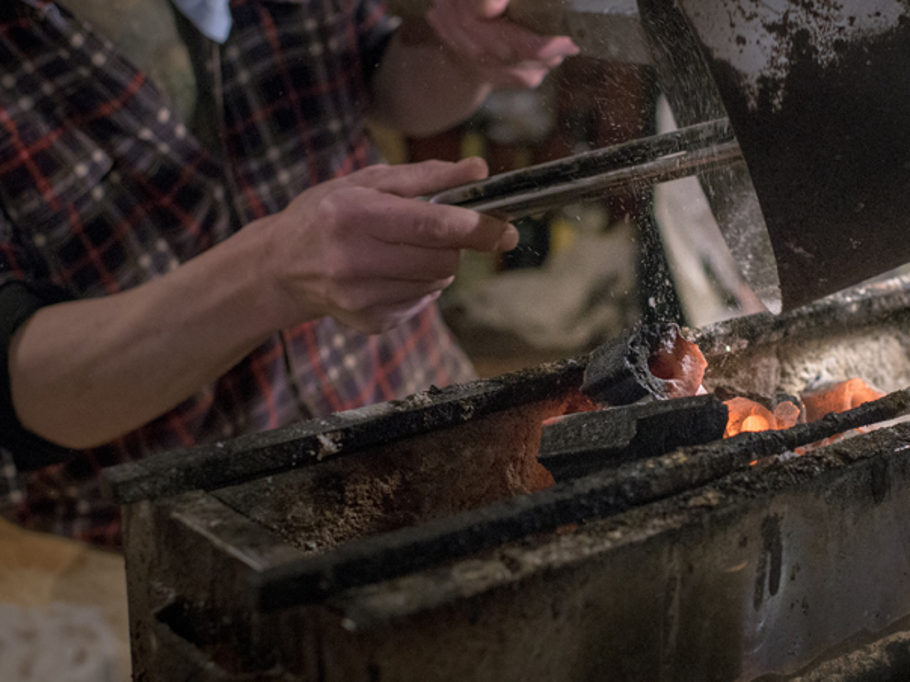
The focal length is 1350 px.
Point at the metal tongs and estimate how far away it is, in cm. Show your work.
Location: (601, 172)
Opposite edges: (429, 199), (737, 142)
Size in the image = sqrt((737 - 429)^2 + (199 - 142)^2) = 313 px
True size: about 17.1 cm
Depth = focal length * true size / size in the image = 1350 * 17.1 / 313 = 73.8 cm
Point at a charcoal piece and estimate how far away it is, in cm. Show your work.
Location: (628, 433)
Opposite edges: (538, 454), (728, 412)
Size in the image = sqrt((728 - 538)^2 + (454 - 412)^2) = 195 px
True size: about 10.3 cm
Depth = focal length * true size / size in the image = 1350 * 10.3 / 195 = 71.3 cm
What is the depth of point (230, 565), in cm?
63.6
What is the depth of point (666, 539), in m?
0.649
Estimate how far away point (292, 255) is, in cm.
81.3
